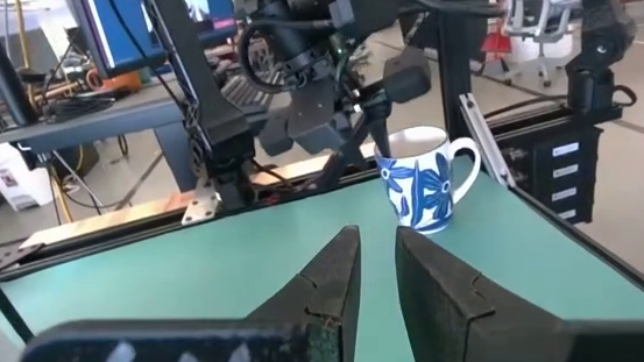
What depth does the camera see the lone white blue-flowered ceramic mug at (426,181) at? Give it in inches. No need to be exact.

about 16 in

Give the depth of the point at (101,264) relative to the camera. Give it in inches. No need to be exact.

about 21 in

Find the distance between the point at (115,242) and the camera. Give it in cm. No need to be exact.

about 59 cm

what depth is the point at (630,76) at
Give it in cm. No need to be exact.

about 317 cm

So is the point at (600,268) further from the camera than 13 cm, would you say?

yes

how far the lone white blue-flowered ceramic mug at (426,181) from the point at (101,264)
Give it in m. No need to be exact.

about 0.46 m

